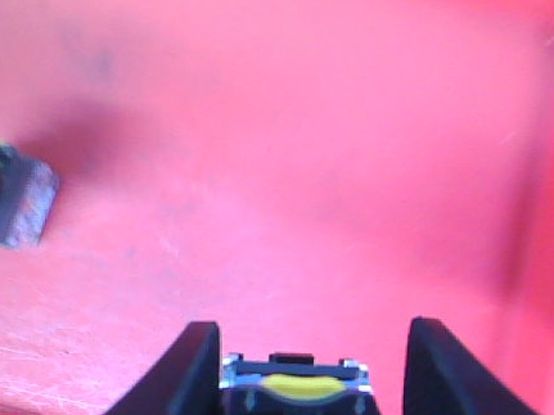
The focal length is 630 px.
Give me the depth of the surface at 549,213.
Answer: 26.2 centimeters
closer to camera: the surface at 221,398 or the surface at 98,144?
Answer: The surface at 221,398
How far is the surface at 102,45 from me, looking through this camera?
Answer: 29.1 centimeters
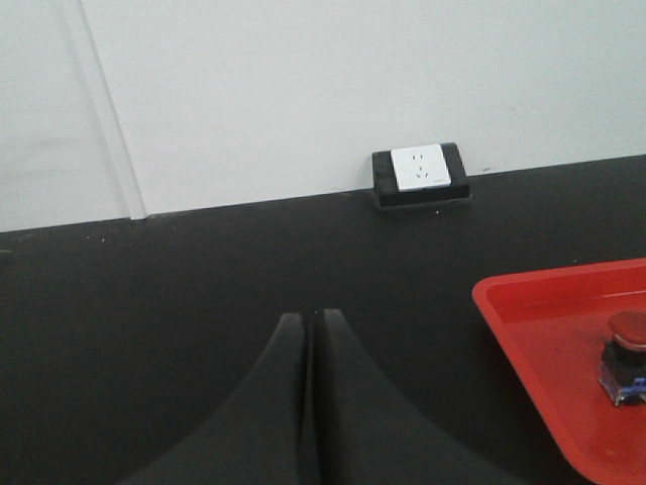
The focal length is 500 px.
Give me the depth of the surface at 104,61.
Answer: 79.3 centimeters
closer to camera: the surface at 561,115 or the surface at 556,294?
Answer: The surface at 556,294
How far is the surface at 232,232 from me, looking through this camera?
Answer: 80.9 centimeters
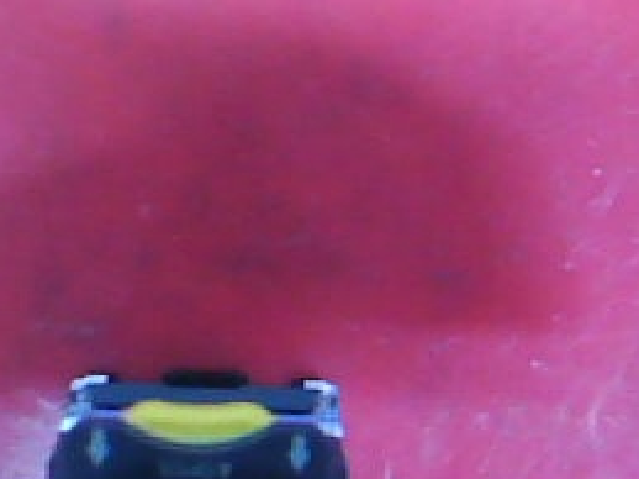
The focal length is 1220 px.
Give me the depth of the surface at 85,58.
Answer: 15.1 centimeters
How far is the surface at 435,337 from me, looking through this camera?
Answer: 15.8 centimeters
